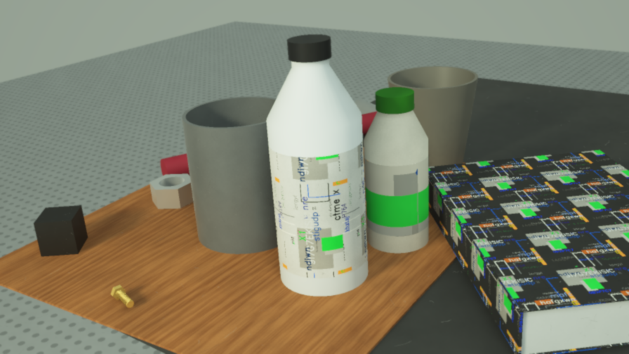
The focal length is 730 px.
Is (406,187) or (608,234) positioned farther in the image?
(406,187)

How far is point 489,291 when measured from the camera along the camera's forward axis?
0.496m

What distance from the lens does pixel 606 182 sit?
606 millimetres

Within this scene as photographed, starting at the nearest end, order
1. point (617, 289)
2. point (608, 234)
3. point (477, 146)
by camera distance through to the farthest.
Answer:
point (617, 289) → point (608, 234) → point (477, 146)

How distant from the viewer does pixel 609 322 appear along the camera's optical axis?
0.450 meters

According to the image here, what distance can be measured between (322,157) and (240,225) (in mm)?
130

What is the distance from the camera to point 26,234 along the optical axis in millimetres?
2755

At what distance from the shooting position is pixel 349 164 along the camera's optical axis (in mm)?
503

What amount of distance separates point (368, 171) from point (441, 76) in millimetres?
243

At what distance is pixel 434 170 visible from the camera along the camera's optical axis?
65.5cm

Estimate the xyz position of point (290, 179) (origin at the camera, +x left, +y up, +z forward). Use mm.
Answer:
(17, -2, 504)

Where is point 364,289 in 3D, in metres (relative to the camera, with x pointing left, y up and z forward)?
(-0.037, -0.083, 0.537)

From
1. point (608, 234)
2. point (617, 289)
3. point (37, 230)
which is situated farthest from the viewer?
point (37, 230)

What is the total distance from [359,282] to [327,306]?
37 mm

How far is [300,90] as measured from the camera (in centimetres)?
49.0

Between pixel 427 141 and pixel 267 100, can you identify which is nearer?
pixel 427 141

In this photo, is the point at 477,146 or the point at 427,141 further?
the point at 477,146

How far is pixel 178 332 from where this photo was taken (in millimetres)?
501

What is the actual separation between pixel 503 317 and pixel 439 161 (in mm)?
285

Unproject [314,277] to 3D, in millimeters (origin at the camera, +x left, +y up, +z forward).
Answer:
(0, -73, 527)

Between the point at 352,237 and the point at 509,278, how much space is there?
0.114m

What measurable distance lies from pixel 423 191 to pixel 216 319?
0.190 m

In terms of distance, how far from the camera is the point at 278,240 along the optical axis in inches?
21.35
